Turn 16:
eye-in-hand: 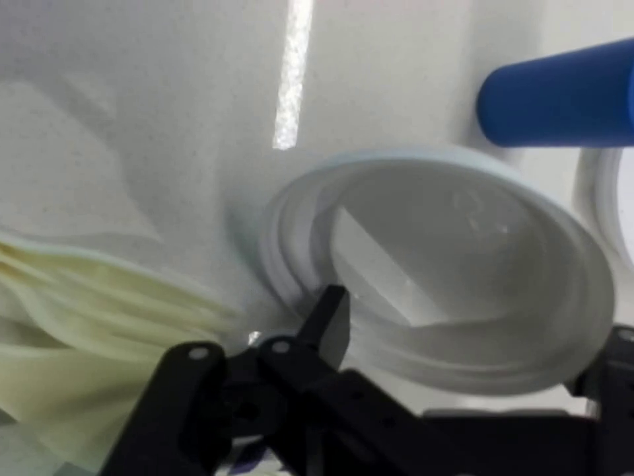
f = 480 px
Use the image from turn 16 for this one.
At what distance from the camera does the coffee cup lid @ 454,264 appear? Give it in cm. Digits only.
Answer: 15.5
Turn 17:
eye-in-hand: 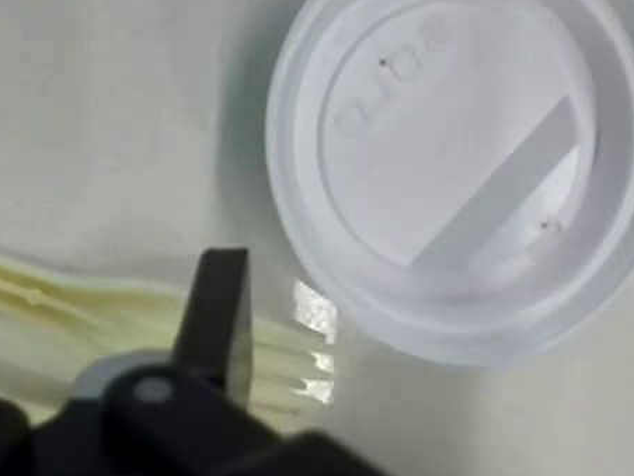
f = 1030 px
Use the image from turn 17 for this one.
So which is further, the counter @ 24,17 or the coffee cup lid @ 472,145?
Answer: coffee cup lid
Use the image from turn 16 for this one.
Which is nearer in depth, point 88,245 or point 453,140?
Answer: point 88,245
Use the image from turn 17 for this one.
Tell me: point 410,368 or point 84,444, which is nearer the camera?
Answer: point 84,444
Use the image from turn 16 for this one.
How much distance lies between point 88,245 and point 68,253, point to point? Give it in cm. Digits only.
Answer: 0.6
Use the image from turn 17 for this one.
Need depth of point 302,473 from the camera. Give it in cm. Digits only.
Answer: 9.5
